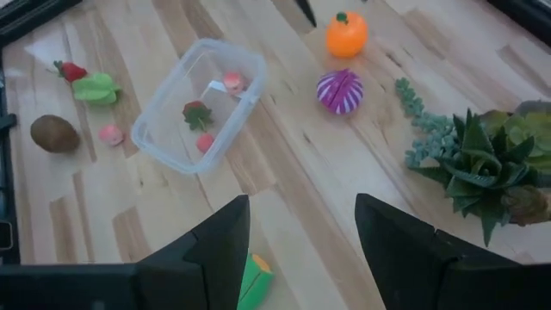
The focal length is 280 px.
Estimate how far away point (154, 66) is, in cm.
45.8
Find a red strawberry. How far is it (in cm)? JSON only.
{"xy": [71, 72], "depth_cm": 46.3}
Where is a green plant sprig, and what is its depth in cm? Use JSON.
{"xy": [439, 145], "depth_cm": 26.3}
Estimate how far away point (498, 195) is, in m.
0.218
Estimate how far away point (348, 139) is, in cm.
34.3
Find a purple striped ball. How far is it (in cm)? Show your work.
Pixel: (339, 85)
Endpoints: (317, 97), (363, 87)
Apparent size = √((363 − 317)² + (97 − 87)²) = 47 px
Real size ≈ 5.4 cm
Distance = focal length × real size / apparent size = 280 × 5.4 / 47 = 32.2 cm
